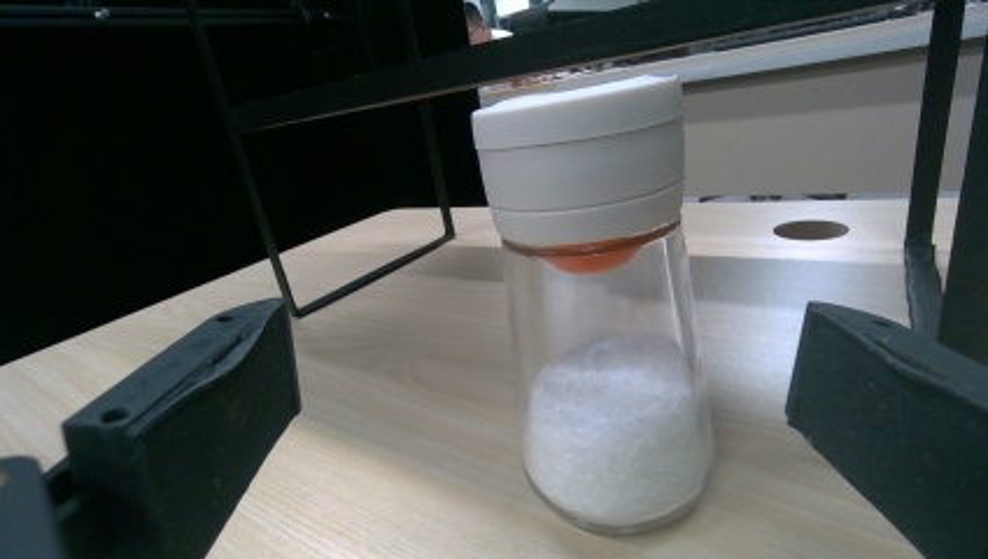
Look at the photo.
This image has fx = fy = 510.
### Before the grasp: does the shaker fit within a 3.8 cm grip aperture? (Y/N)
N

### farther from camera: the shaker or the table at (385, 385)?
It would be the table.

